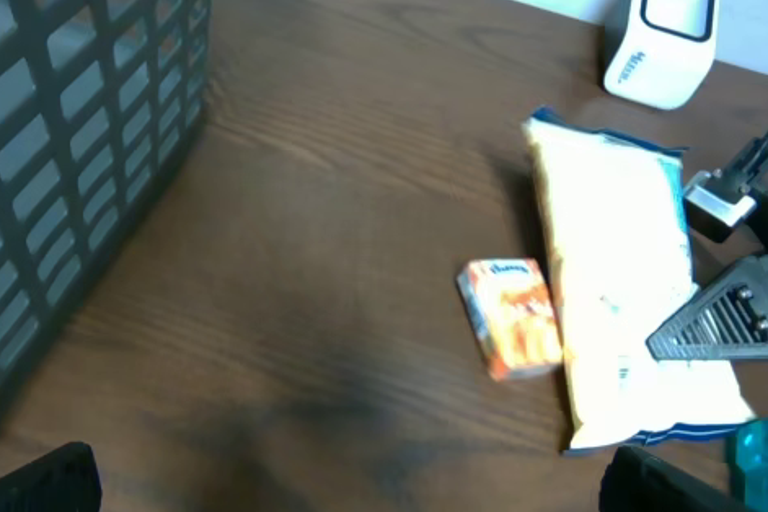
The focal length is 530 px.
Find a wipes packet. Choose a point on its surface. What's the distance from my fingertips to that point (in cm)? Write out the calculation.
Where the fingertips would meet: at (342, 475), depth ≈ 9.5 cm
Wipes packet: at (643, 400), depth ≈ 31.5 cm
Forward = object depth - fingertip depth = 31.5 - 9.5 = 22.0 cm
Right of the fingertips ≈ 17.8 cm
Down from the fingertips ≈ 3.4 cm
Straight-line distance = √(forward² + right² + down²) = √(22.0² + 17.8² + 3.4²) = 28.5 cm
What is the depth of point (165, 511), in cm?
26.0
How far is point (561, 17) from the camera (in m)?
0.58
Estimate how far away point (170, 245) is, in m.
0.34
